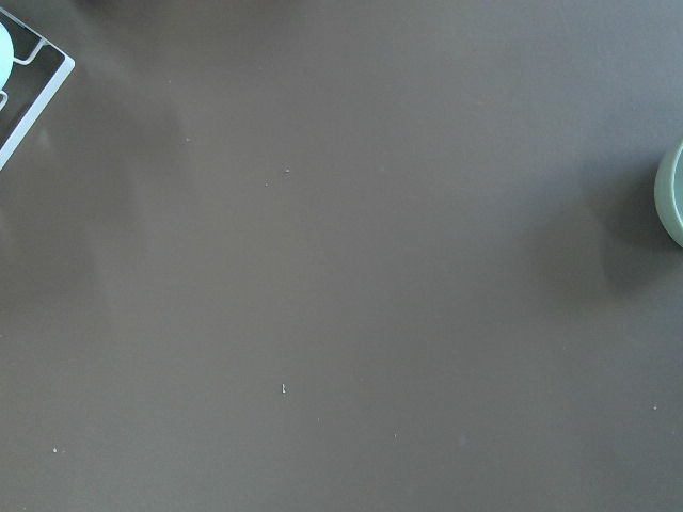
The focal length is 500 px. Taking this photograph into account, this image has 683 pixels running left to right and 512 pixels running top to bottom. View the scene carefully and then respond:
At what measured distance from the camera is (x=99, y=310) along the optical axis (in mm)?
430

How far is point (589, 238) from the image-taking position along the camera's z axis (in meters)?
0.444

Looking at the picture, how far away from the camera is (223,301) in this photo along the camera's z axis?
434 mm

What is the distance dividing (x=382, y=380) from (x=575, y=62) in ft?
1.084

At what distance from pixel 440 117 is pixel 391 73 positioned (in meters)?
0.058

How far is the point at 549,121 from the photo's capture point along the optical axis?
0.440 meters

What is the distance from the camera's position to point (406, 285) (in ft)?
1.440

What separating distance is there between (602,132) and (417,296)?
0.220 meters

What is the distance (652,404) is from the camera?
1.475 feet

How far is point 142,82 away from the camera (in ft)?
1.402

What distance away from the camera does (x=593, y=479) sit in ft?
1.475

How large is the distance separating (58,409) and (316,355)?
0.751 ft

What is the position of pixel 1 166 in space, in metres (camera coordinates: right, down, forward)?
(-0.291, -0.079, 0.423)

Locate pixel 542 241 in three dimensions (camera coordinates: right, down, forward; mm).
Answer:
(179, -15, 442)

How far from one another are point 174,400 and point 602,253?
40.1 cm

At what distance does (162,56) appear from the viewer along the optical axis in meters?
0.427

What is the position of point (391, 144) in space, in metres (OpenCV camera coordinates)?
(0.043, -0.100, 0.436)

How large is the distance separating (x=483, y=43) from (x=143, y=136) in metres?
0.308
